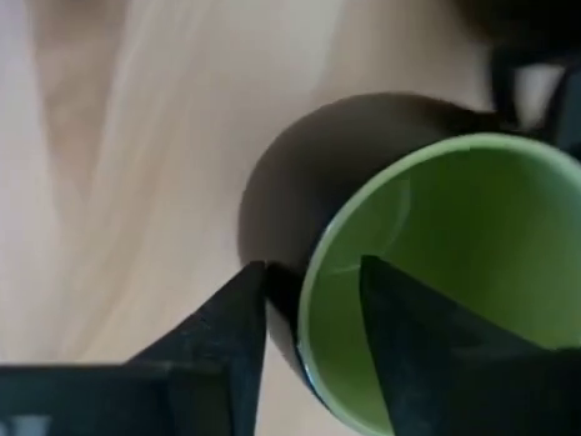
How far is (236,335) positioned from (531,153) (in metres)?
0.08

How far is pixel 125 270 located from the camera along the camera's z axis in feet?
0.64

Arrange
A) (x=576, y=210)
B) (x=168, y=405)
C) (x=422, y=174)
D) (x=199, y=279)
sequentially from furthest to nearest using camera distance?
(x=199, y=279) > (x=422, y=174) > (x=576, y=210) > (x=168, y=405)

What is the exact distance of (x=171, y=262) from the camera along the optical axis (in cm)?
19.8

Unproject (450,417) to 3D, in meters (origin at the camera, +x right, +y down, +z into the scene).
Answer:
(0.024, 0.031, 0.063)

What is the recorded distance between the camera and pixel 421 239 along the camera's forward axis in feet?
0.48

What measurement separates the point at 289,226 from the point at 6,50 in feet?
0.63

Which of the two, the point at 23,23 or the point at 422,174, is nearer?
the point at 422,174

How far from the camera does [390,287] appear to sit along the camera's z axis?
0.09m

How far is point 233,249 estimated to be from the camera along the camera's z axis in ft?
0.66

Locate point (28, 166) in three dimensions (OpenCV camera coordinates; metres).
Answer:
(-0.143, -0.028, 0.212)

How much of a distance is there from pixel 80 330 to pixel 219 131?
0.520ft

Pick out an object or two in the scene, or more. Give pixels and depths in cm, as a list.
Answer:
- olive green mug [457, 265]: 13.8 cm

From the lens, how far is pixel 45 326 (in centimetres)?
24.0

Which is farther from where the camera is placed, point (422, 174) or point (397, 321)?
point (422, 174)

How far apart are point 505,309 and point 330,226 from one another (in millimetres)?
72

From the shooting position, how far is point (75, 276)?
0.23m

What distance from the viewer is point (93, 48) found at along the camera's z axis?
20.1 centimetres
